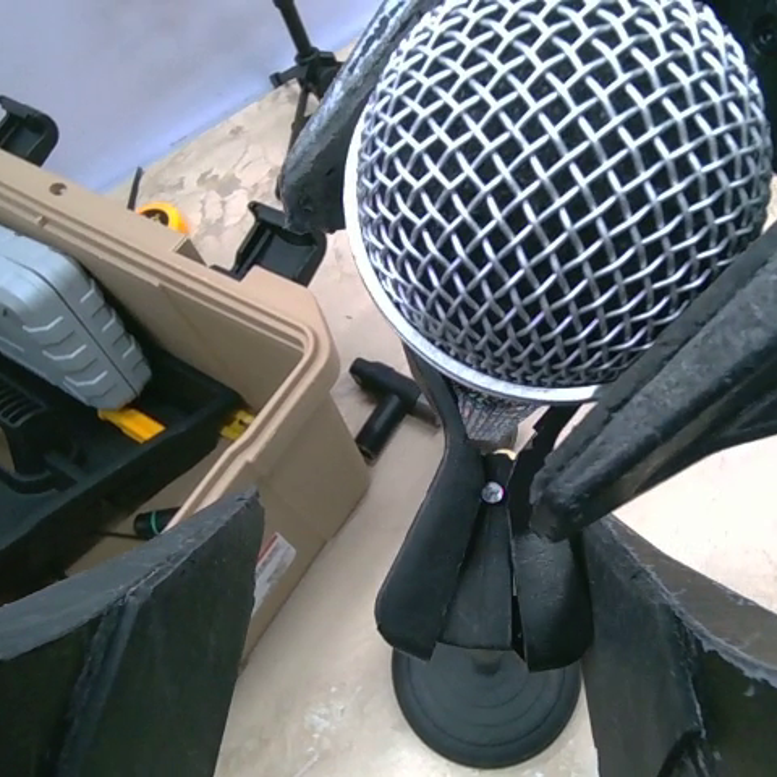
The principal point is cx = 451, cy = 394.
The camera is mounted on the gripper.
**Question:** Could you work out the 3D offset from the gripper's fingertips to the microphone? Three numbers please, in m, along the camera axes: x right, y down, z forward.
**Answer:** (0.019, -0.049, -0.075)

